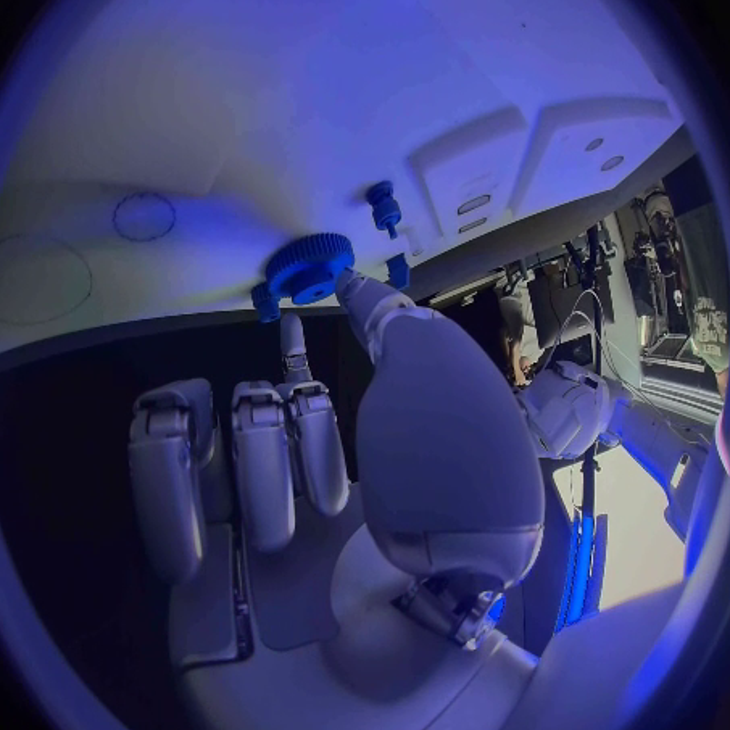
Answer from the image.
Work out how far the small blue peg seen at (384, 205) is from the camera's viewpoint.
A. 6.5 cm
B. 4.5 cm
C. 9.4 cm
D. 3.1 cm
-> C
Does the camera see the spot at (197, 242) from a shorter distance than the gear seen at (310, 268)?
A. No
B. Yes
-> B
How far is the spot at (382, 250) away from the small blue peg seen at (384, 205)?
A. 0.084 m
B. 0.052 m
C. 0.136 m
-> A
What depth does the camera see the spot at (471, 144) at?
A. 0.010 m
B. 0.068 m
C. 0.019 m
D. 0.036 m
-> B
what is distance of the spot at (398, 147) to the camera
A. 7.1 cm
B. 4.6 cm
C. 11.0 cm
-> A
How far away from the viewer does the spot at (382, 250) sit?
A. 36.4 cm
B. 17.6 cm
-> B
